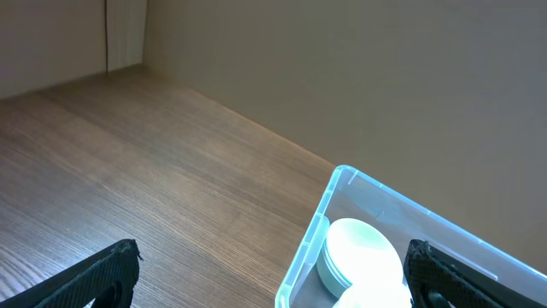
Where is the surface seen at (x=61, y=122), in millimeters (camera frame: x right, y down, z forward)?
(-381, -57, 492)

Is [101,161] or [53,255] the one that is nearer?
[53,255]

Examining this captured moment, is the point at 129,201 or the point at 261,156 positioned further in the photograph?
the point at 261,156

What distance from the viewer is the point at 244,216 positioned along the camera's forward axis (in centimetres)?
46.7

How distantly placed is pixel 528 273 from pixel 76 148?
28.18 inches

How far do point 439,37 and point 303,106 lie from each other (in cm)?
28.9

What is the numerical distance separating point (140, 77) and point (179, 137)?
251 mm

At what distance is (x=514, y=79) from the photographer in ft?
1.538

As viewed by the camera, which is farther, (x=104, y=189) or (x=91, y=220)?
(x=104, y=189)

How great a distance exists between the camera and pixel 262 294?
14.69 inches

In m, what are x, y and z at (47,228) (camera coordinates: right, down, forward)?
(-0.287, 0.093, 0.347)

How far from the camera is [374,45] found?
1.732 feet

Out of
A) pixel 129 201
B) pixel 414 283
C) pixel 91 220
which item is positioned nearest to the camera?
pixel 414 283

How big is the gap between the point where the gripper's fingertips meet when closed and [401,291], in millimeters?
249

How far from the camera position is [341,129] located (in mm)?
631

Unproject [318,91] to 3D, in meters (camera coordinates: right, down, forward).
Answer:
(0.097, -0.138, 0.611)

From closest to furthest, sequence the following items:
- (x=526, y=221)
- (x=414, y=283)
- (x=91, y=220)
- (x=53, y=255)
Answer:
(x=414, y=283)
(x=53, y=255)
(x=91, y=220)
(x=526, y=221)

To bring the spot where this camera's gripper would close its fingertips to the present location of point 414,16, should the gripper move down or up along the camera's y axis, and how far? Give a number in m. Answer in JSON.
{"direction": "up", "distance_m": 0.277}

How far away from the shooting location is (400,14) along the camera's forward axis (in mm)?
491

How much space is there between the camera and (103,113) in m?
0.549

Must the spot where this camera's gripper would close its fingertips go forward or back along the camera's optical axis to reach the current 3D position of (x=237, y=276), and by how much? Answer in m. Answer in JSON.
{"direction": "forward", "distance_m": 0.285}

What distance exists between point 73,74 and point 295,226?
566 mm

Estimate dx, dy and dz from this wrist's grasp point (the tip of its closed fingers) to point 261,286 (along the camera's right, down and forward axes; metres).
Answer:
(-0.016, 0.147, 0.286)

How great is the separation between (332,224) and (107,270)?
1.209ft

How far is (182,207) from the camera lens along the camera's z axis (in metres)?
0.439

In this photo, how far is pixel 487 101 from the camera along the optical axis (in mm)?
499

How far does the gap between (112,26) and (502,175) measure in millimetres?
891
